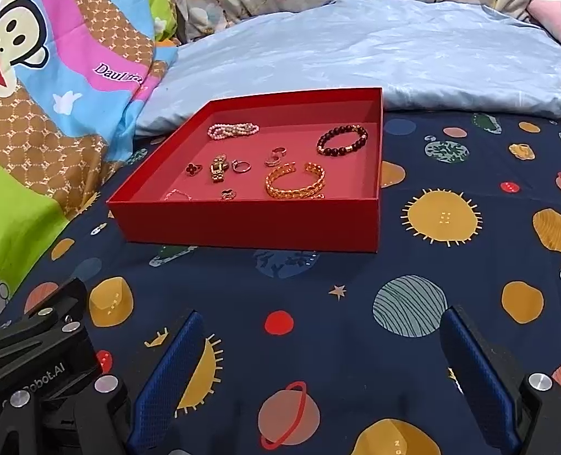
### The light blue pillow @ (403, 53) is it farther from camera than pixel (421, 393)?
yep

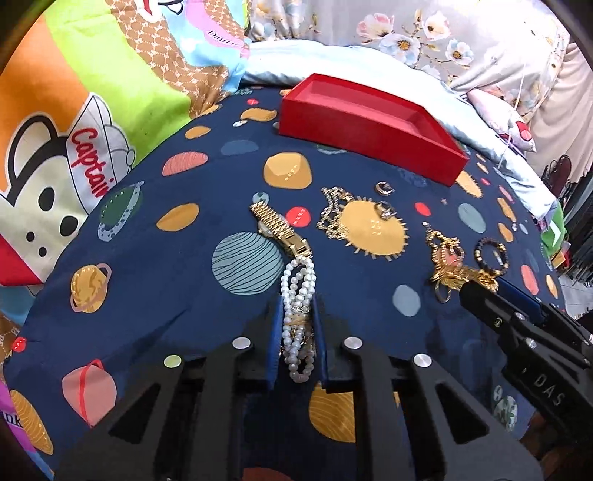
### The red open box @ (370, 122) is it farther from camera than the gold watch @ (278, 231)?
yep

